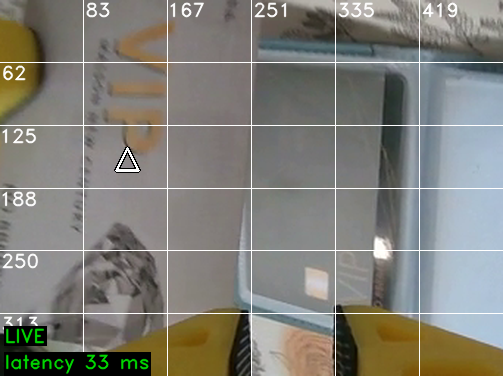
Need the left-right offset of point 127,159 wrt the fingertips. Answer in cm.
left: 3.2
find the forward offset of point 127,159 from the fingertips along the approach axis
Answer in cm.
2.9
